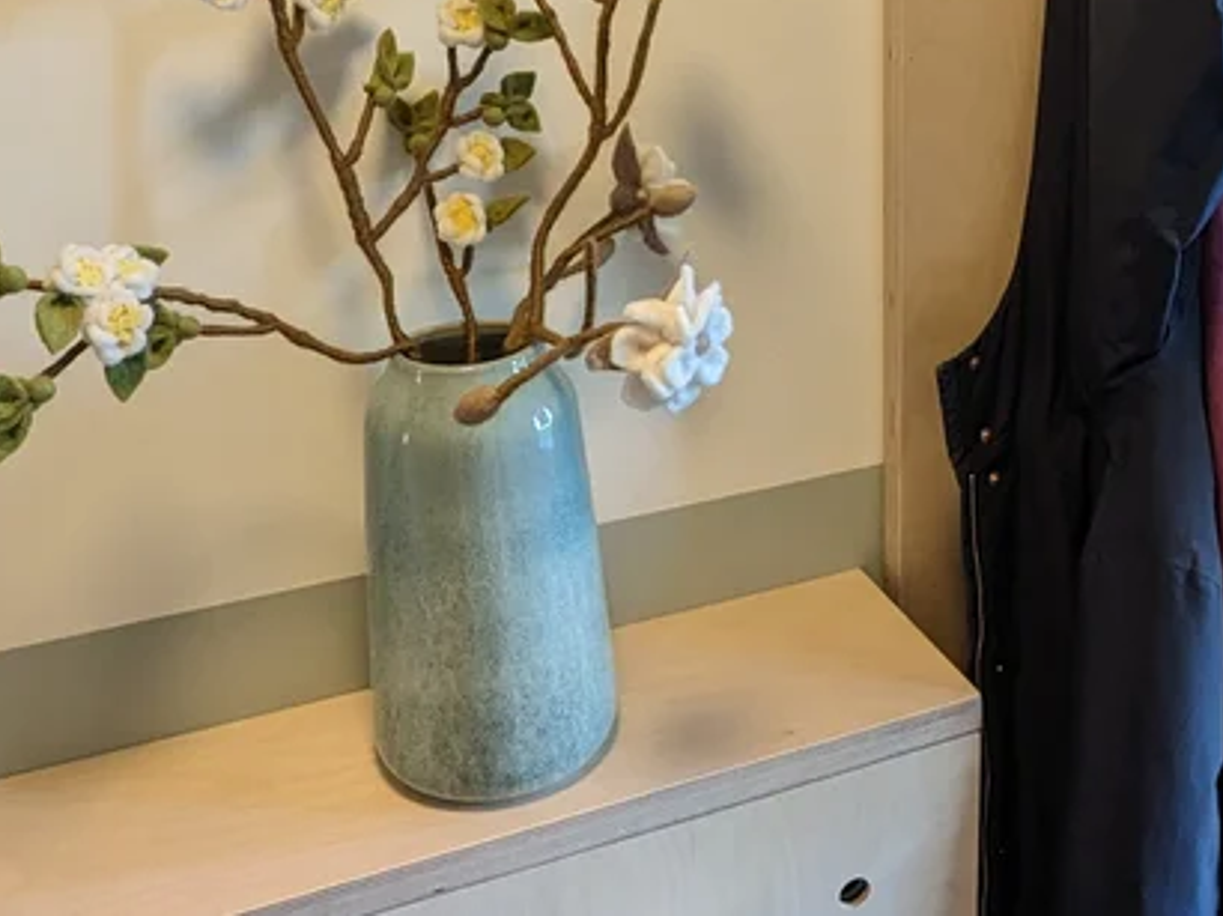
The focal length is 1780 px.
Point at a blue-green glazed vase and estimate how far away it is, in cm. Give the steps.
Pixel: (481, 583)
Edges: (457, 338), (505, 798)
Apparent span = sqrt((505 - 457)**2 + (798 - 338)**2) = 462 px
Real span ~ 27.1 cm
Depth = focal length * real span / apparent span = 1780 * 27.1 / 462 = 104.4 cm
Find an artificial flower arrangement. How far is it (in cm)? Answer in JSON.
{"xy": [431, 186], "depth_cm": 109.7}
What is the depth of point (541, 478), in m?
1.044
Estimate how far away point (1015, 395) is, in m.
1.253
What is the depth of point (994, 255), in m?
1.293
